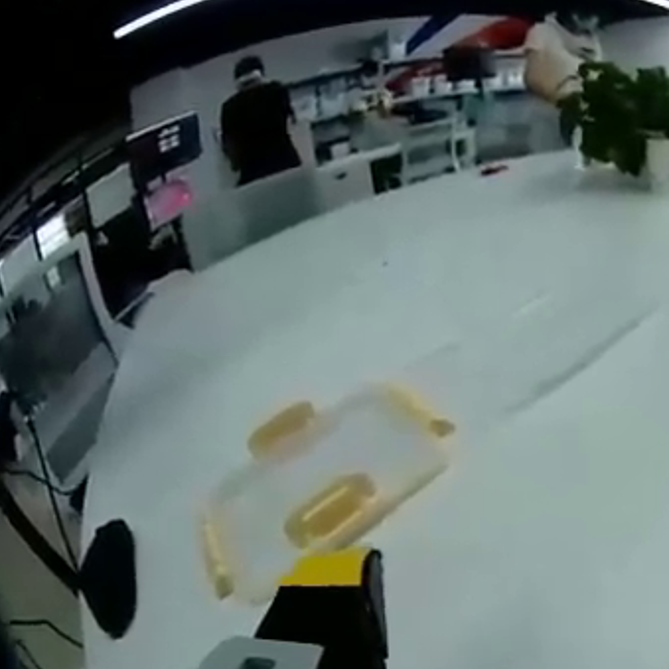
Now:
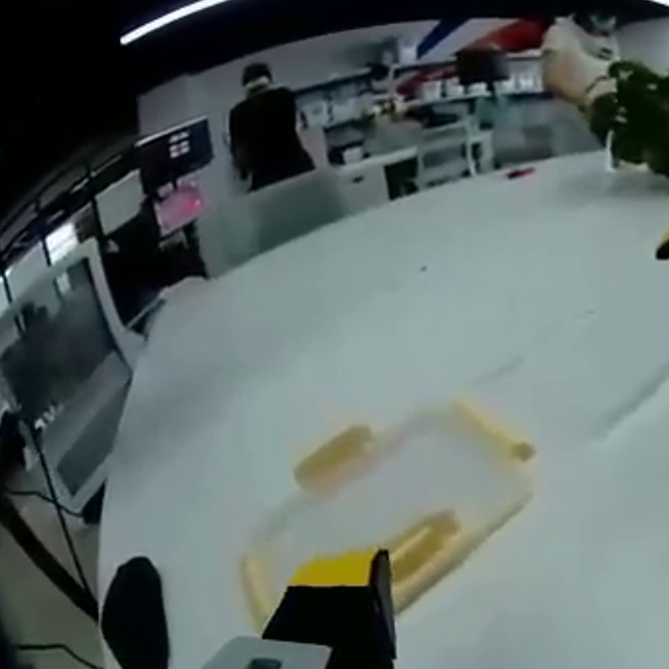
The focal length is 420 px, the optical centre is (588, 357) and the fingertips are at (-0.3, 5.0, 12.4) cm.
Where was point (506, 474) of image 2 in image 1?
[425, 447]
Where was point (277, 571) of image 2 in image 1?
[232, 531]
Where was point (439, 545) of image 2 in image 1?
[355, 506]
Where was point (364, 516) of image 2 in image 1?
[302, 481]
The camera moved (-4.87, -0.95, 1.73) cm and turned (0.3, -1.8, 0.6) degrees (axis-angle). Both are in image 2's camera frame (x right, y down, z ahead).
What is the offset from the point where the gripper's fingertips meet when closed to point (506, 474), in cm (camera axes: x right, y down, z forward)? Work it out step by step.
In image 1: (425, 447)
Lens distortion: too large to triangulate
Estimated depth ≈ 24.6 cm
Right of the camera ≈ -5.0 cm
Down from the camera ≈ 7.2 cm
Offset = (right, down, depth) - fingertips = (-5.0, 7.2, 24.6) - (-0.3, 5.0, 12.4) = (-4.7, 2.2, 12.2) cm
If I closed now, would that point be between the fingertips? no
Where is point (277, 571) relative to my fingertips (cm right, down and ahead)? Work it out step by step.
In image 1: (232, 531)
Lens distortion: large, but it has little effect on this depth
With the camera's turn undone = (232, 531) rotated by (-0.3, 1.8, -0.6) degrees = (255, 533)
Parallax in y = 533 - 571 = -38 px
Pixels from centre = 533 - 357 = 176 px
Depth = (focal length × move down - pixels from centre × move ahead) / parallax = (420 × (-0.95) - 176 × 1.73) / (-38) = (-399 - 304.48) / (-38) = -703.48 / (-38) = 18.5 cm
Right of the camera ≈ -19.8 cm
Down from the camera ≈ 13.7 cm
Offset = (right, down, depth) - fingertips = (-19.8, 13.7, 18.5) - (-0.3, 5.0, 12.4) = (-19.5, 8.7, 6.1) cm
If I closed now, would that point be between the fingertips? no
